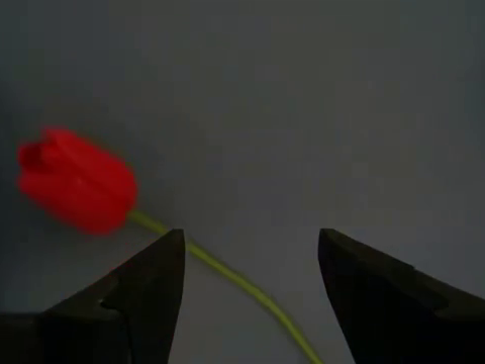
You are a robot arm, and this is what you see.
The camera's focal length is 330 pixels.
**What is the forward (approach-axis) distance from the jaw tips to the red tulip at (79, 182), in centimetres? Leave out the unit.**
1.5

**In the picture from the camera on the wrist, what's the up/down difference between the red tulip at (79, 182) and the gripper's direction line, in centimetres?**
up 1.6

